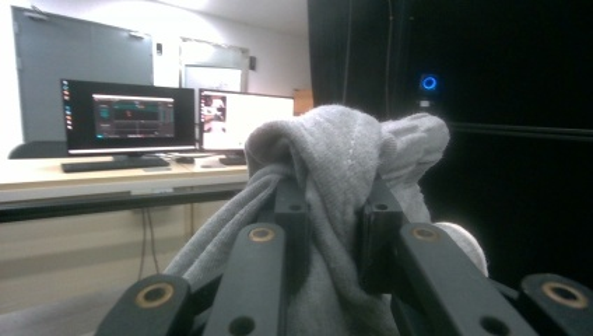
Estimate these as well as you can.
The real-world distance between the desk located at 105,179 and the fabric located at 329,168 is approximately 135 cm.
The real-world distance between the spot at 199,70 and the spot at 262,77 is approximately 104 cm.
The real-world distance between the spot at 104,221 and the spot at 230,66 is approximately 388 cm.
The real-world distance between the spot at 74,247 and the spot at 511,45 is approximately 189 cm.
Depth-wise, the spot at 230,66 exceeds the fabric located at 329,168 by 456 cm.
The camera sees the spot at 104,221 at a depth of 121 cm.
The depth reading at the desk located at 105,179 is 119 cm.
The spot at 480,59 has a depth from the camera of 132 cm.
